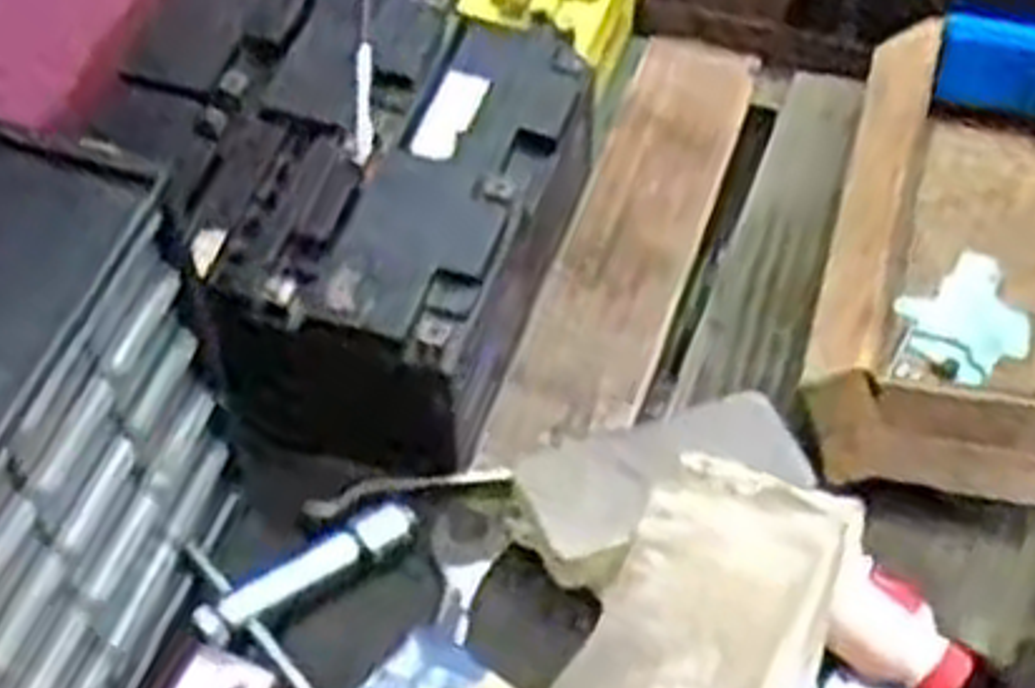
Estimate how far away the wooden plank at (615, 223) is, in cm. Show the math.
Endpoints: (694, 42), (518, 456)
True size ~ 23.5 cm
Apparent size = sqrt((694 - 518)**2 + (456 - 42)**2) = 450 px
Focal length ~ 1790 px
Distance from the camera = focal length * true size / apparent size = 1790 * 23.5 / 450 = 93.5 cm
